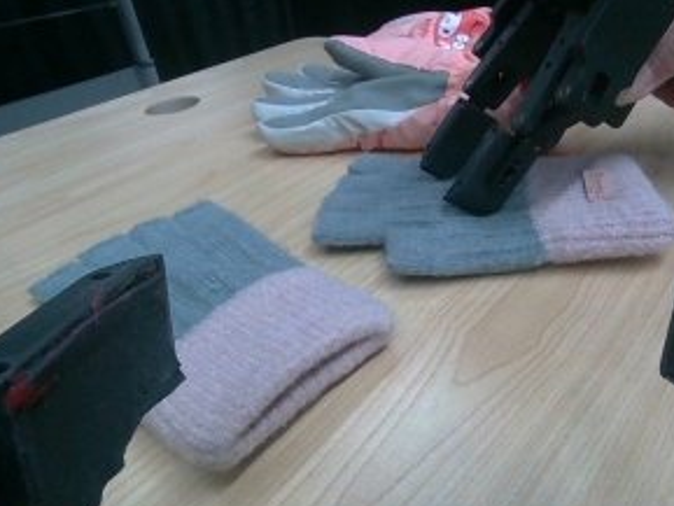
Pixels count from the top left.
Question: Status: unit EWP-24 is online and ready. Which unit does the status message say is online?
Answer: EWP-24

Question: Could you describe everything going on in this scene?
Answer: Two knitted gloves in grey-blue with pale pink cuffs lie on a light wooden table, with a thicker pink and grey glove behind them. Black gripper parts reach into the view, and one set of dark fingers is over the knitted glove on the right. The background beyond the table is dark.

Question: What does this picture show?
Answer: It shows knitted gloves and a padded pink glove on a wooden table, with black robotic gripper parts around them.

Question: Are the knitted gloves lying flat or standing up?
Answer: The knitted gloves are lying flat on the table.

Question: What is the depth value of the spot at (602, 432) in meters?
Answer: In this image, the depth of the spot at (602, 432) is roughly 0.141m.

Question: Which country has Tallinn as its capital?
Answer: Tallinn is the capital of Estonia.

